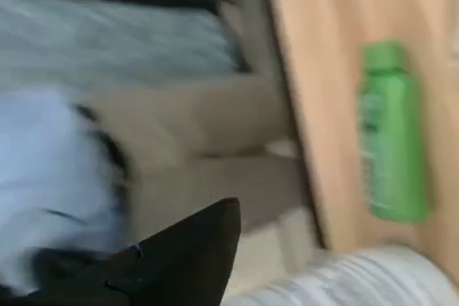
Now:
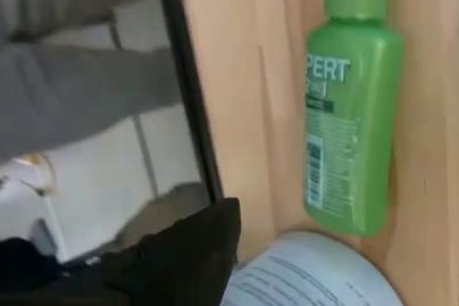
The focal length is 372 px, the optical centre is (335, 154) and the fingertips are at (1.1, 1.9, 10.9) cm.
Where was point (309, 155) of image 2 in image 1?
[367, 167]
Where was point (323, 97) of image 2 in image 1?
[370, 124]
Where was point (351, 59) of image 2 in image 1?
[382, 95]
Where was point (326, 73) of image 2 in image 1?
[371, 107]
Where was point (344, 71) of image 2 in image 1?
[380, 103]
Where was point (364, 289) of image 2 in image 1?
[419, 273]
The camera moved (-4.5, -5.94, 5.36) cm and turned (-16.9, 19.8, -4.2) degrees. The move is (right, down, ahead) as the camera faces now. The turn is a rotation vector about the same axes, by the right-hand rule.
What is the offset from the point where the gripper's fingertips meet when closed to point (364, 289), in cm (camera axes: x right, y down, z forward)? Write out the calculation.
Same point in image 1: (419, 273)
Lens distortion: small
With the camera's turn undone = (419, 273) rotated by (16.9, -19.8, 4.2) degrees = (283, 159)
Disparity in y = 159 − 289 = -130 px
Pixels from centre = 159 − 154 = 5 px
Depth = (focal length × move down − pixels from centre × move ahead) / disparity = (372 × (-5.94) − 5 × 5.36) / (-130) = (-2209.68 − 26.8) / (-130) = -2236.48 / (-130) = 17.2 cm
Right of the camera = (x − centre x) × depth / focal length = (364 − 335) × 17.2 / 372 = 1.3 cm
Down from the camera = (y − centre y) × depth / focal length = (289 − 154) × 17.2 / 372 = 6.2 cm
From the fingertips = (right, down, depth) − fingertips = (1.3, 6.2, 17.2) − (1.1, 1.9, 10.9) = (0.2, 4.3, 6.3) cm
Would the fingertips close on that exact spot? no
